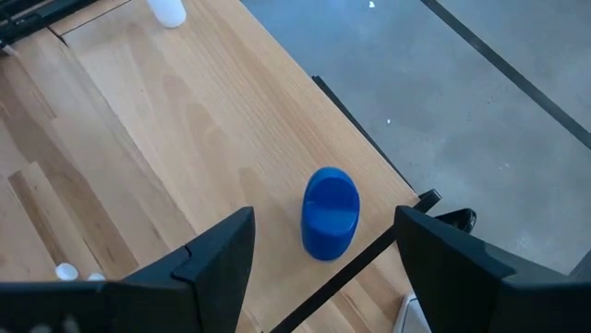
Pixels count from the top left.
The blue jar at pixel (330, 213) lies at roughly 206 mm from the camera.
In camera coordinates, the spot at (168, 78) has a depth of 333 mm.
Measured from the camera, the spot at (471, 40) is 1620 mm away.
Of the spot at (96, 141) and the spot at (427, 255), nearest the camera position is the spot at (427, 255).
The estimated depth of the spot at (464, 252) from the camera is 70 mm.
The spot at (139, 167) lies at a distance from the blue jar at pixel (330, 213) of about 361 mm.
